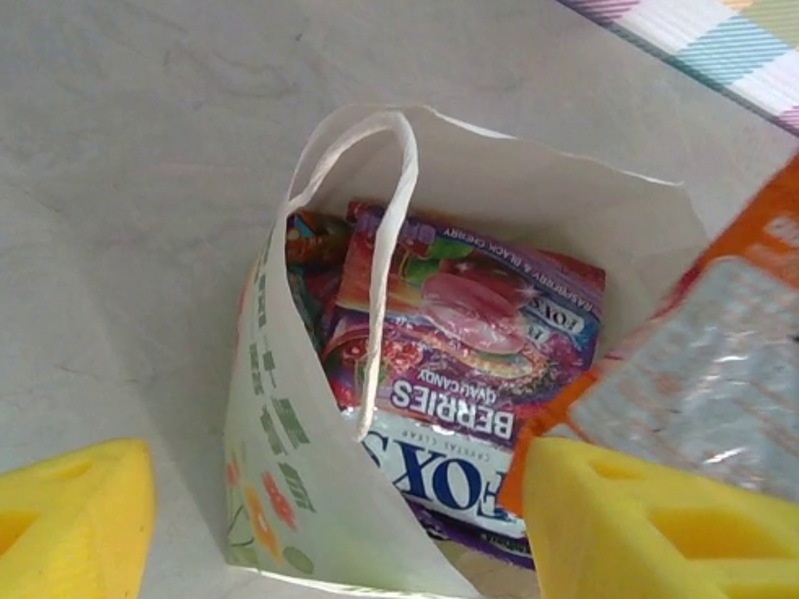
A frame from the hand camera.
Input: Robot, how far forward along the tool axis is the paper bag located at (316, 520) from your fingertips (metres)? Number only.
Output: 0.098
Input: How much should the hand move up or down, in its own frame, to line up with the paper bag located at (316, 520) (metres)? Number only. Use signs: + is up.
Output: -0.129
